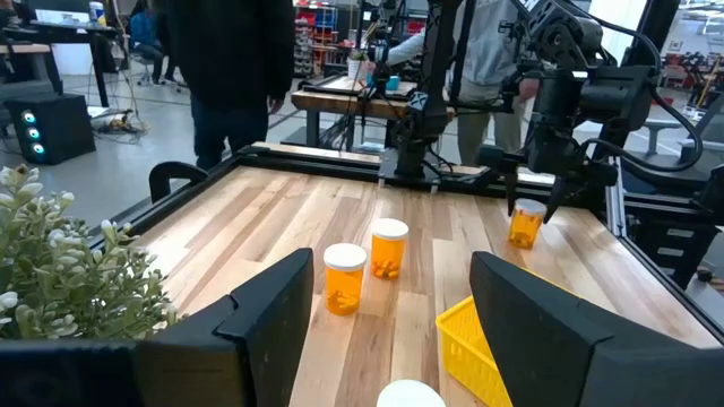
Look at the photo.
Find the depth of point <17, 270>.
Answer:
14.6 centimetres, roughly.
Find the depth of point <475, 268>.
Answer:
10.4 centimetres, roughly.
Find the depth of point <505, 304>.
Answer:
8.6 centimetres, roughly.
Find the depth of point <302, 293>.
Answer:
9.0 centimetres, roughly.
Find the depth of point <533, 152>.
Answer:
49.7 centimetres, roughly.
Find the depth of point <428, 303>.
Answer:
42.6 centimetres, roughly.
